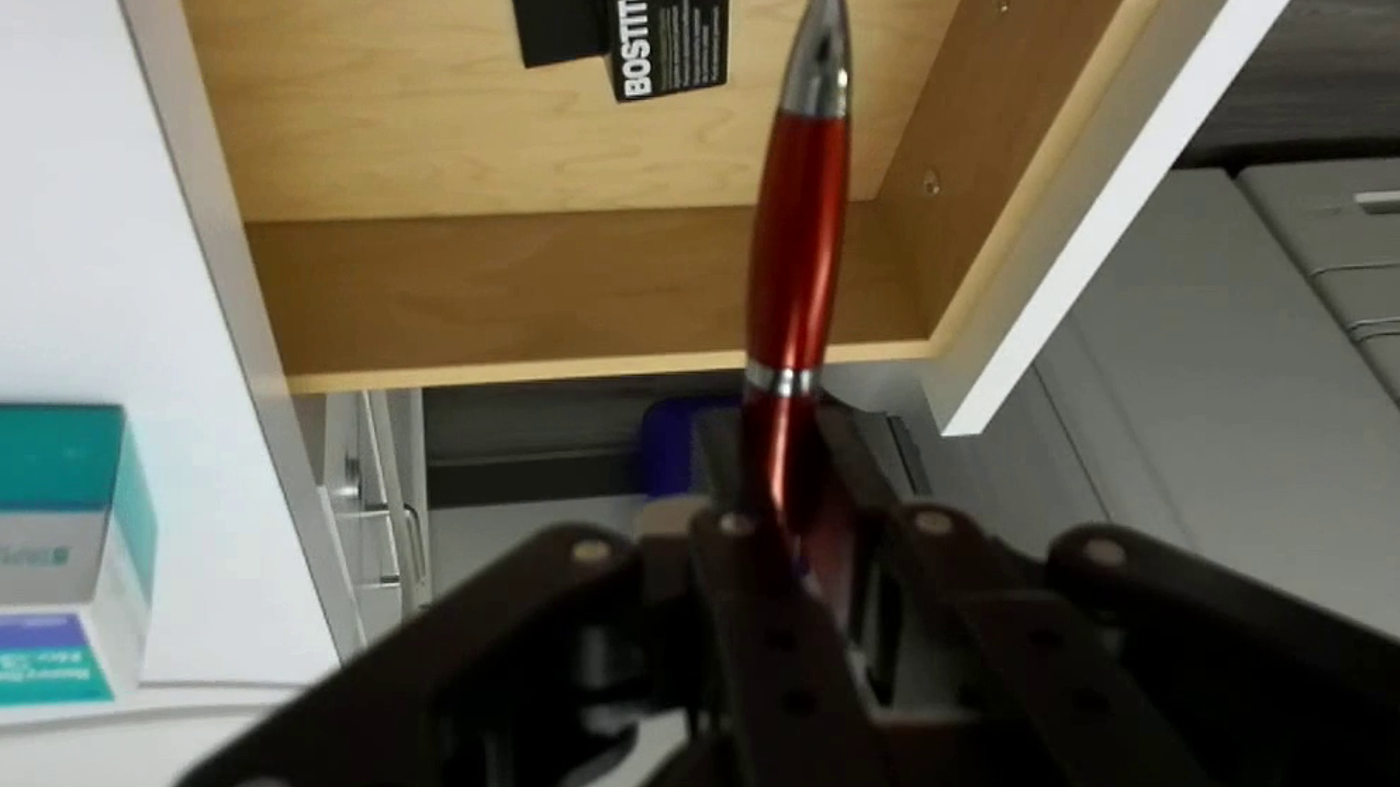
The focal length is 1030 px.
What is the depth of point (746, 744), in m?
0.083
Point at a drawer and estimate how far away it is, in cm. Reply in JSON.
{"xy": [1397, 292], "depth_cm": 140.2}
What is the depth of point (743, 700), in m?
0.089
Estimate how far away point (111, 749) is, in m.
0.505
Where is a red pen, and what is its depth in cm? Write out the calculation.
Location: (797, 235)
Opposite edges: (751, 270), (835, 278)
Apparent size = √((835 - 751)² + (278 - 270)²) = 84 px
Physical size ≈ 1.1 cm
Distance = focal length · physical size / apparent size = 1030 · 1.1 / 84 = 13.5 cm
